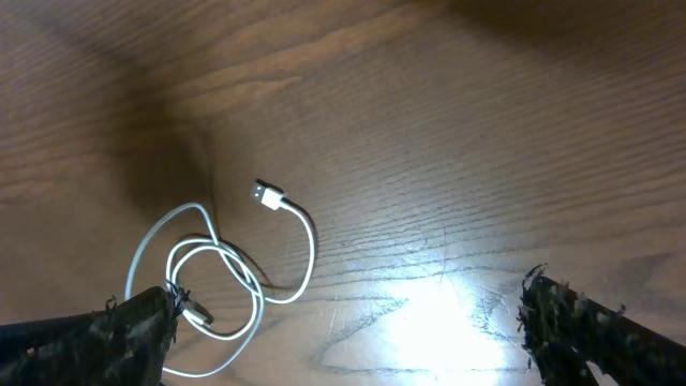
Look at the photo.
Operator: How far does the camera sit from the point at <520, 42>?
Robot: 0.210 metres
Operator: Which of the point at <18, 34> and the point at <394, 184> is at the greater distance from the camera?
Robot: The point at <18, 34>
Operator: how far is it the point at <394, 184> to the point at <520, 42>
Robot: 0.118 metres
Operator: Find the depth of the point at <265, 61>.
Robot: 0.261 metres
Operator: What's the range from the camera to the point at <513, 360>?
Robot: 0.247 metres
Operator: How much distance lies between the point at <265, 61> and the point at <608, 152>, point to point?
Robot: 0.236 metres
